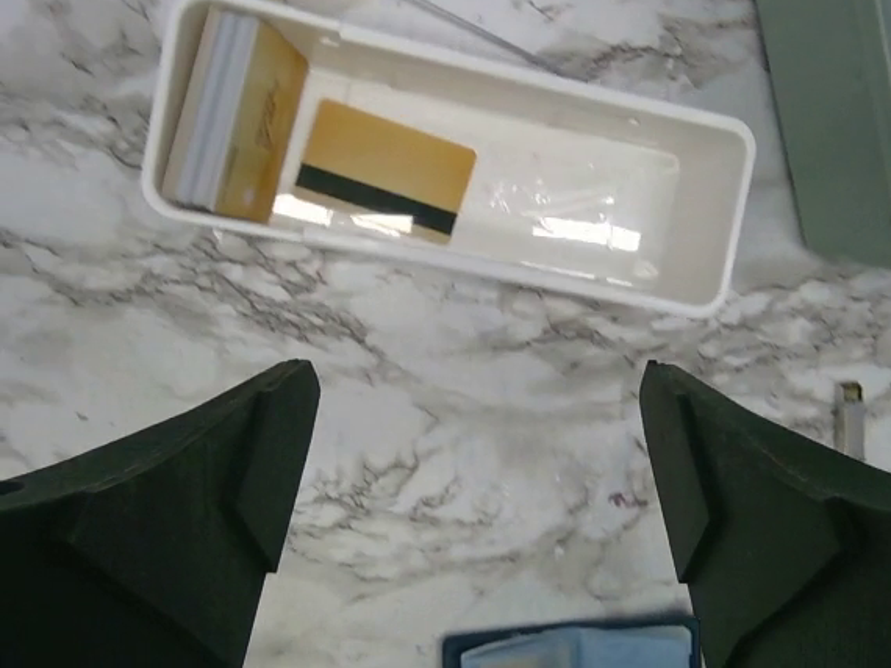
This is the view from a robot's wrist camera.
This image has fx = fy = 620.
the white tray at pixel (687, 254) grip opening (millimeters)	95
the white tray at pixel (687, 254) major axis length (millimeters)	268
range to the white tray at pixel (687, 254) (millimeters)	335
